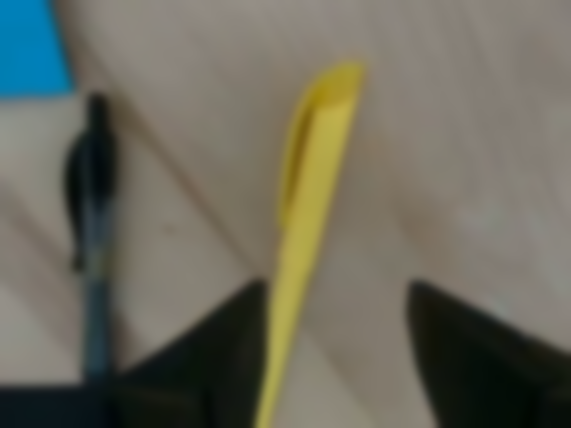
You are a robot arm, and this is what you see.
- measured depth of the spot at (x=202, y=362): 6.4cm.
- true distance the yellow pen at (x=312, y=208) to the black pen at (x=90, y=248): 7.1cm.
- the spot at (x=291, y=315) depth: 14.6cm.
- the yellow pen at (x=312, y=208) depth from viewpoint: 13.1cm.
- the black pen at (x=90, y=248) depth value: 13.6cm.
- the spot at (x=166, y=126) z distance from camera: 13.0cm.
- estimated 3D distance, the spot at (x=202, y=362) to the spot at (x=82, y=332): 10.5cm.
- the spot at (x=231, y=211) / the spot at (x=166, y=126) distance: 3.3cm.
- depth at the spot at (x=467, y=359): 7.3cm.
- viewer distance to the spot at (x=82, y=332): 14.9cm.
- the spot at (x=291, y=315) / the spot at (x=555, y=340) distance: 10.0cm.
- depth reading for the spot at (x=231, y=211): 13.8cm.
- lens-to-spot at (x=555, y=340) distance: 15.5cm.
